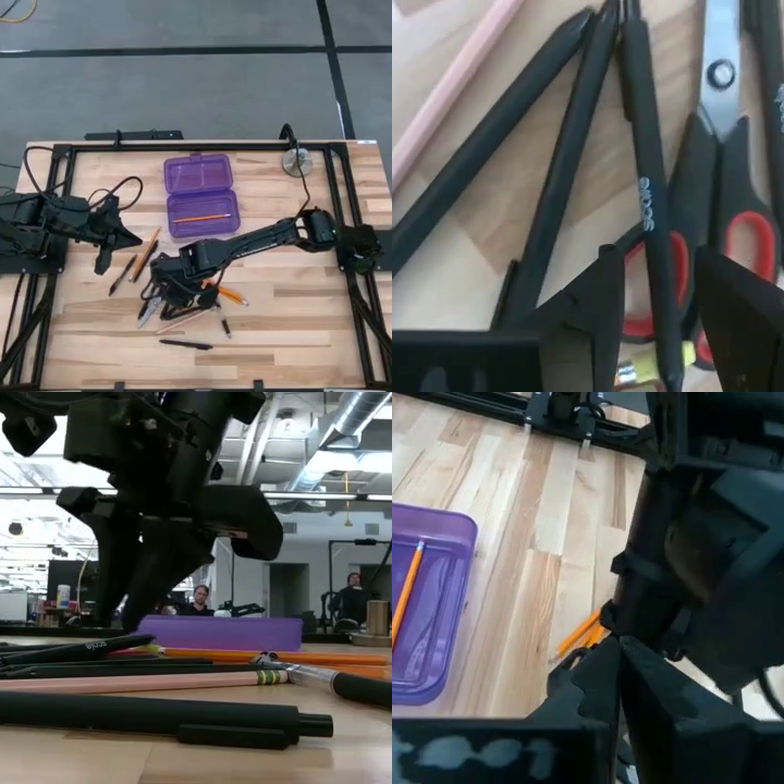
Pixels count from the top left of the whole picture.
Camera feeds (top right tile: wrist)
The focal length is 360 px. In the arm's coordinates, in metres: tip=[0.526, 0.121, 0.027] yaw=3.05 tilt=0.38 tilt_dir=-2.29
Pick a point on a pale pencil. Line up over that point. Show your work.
Pale pencil: at (419, 143)
Going straight down, the gripper lands at: (643, 245)
Error right in the image ≈ -0.076 m
Error up in the image ≈ 0.036 m
Image right, in the arm's axes = (cos(yaw), sin(yaw)) = (cos(3.05), sin(3.05)) = (-0.996, 0.091)
Image up, in the arm's axes = (-sin(yaw), cos(yaw)) = (-0.091, -0.996)
Move = error right × image right + error up × image up = -0.076 × (-0.996, 0.091) + 0.036 × (-0.091, -0.996) = (0.072, -0.043) m
Target = tip + move = (0.526, 0.121) + (0.072, -0.043) = (0.598, 0.078) m
Length of the move = √(0.072² + (-0.043)²) = 0.084 m
Lined up before moving (within 0.02 m)? 0.084 ≥ 0.02, so no
